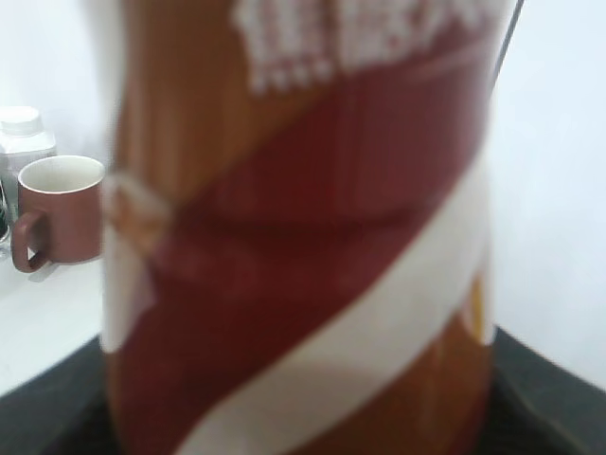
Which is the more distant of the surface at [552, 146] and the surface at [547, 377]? surface at [552, 146]
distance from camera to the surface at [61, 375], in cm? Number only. 7.5
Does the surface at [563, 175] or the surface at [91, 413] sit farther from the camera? surface at [563, 175]
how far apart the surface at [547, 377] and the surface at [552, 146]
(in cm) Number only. 39.6
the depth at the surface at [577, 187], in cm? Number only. 42.4
